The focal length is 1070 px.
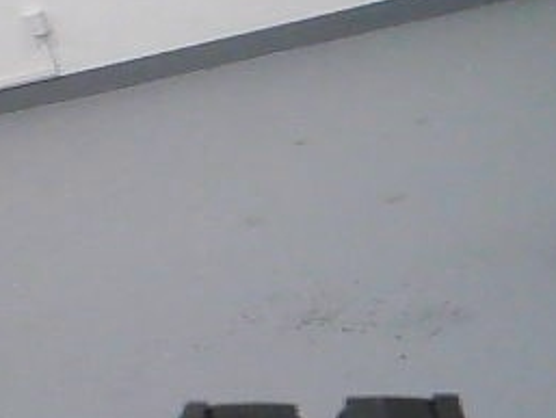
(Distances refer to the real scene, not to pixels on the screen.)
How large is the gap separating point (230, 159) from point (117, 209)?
0.33 metres

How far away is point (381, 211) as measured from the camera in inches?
89.82

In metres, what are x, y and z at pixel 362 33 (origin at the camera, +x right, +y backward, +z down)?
(0.282, -3.545, -0.582)

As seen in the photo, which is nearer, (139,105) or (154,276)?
(154,276)

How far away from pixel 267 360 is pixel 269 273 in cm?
32.8

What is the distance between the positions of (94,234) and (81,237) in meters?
0.04

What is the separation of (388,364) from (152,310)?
0.62m

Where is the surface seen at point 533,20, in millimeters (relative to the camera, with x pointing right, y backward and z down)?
(752, -3128, -554)

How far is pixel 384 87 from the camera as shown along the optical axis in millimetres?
2994

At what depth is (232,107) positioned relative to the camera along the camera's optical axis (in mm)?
3240

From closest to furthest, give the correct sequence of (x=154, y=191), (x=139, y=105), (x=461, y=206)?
(x=461, y=206)
(x=154, y=191)
(x=139, y=105)

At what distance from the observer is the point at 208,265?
2.30m

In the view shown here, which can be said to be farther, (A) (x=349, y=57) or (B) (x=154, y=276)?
(A) (x=349, y=57)

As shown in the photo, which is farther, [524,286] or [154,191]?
[154,191]

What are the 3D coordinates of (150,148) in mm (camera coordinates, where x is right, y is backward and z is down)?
(-369, -3125, -176)

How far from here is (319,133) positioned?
2.83 m

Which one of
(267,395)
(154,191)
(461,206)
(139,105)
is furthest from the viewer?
(139,105)

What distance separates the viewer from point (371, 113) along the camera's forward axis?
2843 mm

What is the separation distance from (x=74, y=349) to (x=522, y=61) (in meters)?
1.44

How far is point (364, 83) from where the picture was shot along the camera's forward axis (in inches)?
121.48

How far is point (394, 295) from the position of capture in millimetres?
1948

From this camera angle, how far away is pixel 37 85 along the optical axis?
3893mm

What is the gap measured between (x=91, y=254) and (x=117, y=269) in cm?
14.9
